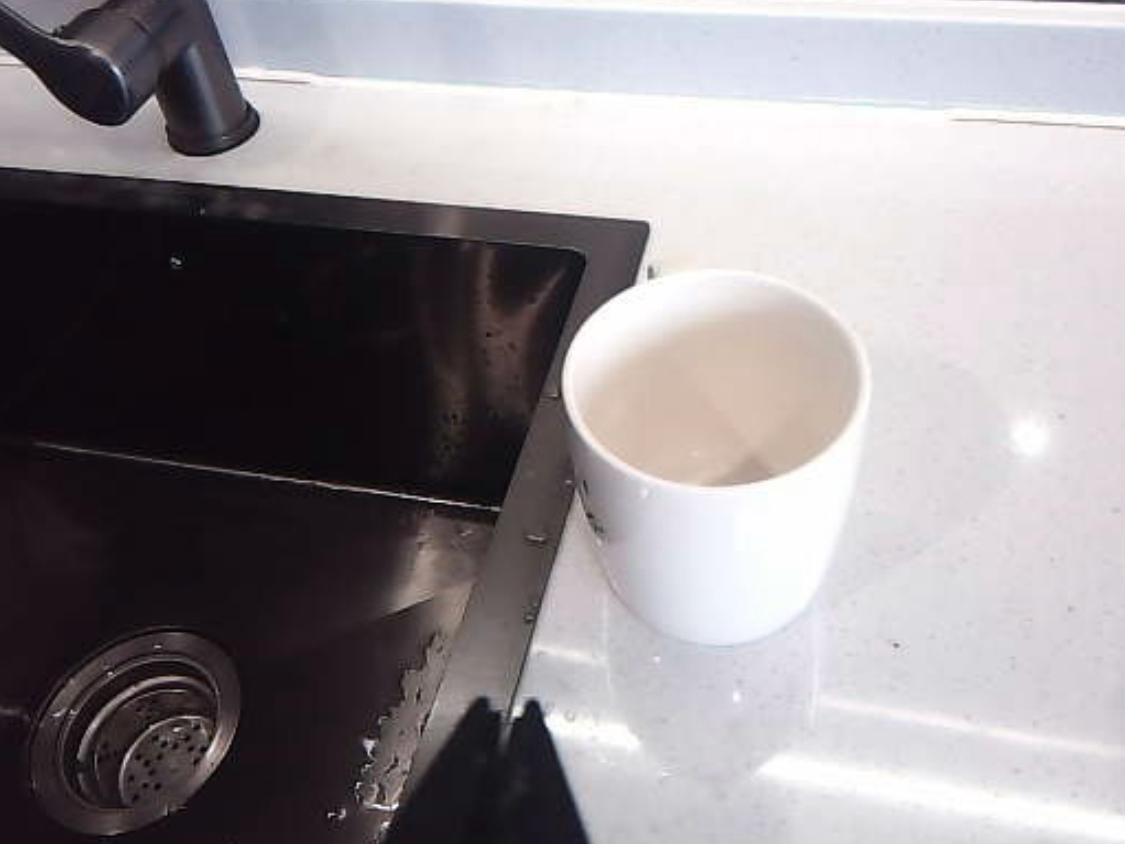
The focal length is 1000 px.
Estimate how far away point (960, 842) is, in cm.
27.7
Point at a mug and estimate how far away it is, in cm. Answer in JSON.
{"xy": [723, 452], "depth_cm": 36.0}
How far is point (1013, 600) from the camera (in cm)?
32.6
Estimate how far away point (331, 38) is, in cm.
55.2
